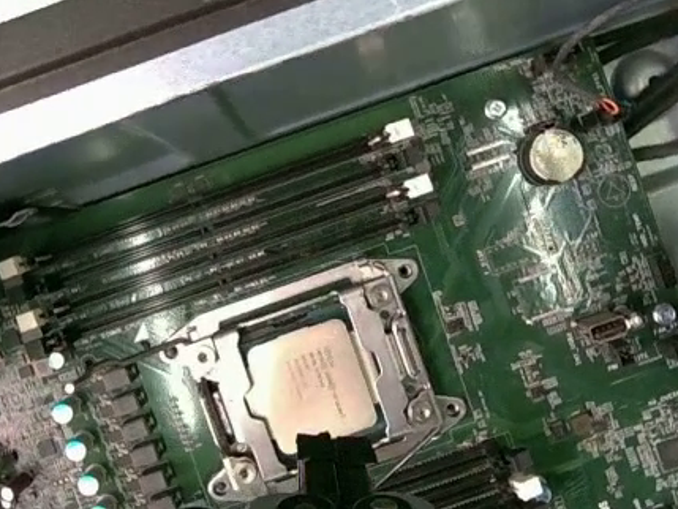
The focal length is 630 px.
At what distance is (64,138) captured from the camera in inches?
3.38

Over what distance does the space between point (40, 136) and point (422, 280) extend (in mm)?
174

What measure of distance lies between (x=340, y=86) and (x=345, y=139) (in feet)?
0.169

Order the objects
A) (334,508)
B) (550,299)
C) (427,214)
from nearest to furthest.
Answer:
(334,508) → (427,214) → (550,299)

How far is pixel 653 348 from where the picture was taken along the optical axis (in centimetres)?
24.8

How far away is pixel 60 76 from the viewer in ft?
0.279

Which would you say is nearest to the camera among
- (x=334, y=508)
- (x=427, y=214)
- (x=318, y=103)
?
(x=334, y=508)

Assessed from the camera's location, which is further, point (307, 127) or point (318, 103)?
point (307, 127)

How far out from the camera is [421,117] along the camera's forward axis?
236 mm

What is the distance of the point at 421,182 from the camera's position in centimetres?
21.9

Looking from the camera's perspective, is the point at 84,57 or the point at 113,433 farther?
the point at 113,433

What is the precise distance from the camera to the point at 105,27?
84 millimetres

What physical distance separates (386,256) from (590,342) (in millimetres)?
84

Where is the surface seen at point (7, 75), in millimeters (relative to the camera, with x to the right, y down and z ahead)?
(-47, -25, 83)

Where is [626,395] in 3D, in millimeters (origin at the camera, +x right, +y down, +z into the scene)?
(109, 54, 248)

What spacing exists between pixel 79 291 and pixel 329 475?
0.140 m

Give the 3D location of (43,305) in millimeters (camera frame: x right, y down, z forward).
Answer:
(-108, 19, 223)

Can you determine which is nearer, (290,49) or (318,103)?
(290,49)

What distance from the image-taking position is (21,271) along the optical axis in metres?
0.216

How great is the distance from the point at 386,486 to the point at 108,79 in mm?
199

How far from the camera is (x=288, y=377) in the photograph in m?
0.232

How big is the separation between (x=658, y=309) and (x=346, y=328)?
0.389ft

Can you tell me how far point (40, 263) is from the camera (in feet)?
0.738
